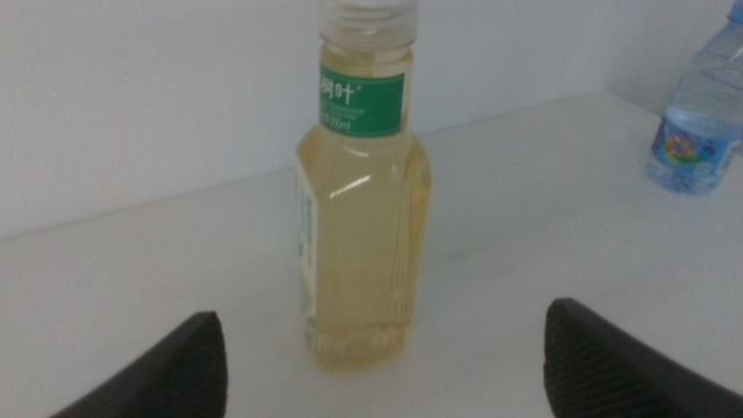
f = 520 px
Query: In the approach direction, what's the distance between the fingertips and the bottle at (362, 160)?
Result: 12.1 centimeters.
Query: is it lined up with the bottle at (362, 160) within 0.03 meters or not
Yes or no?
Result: Yes.
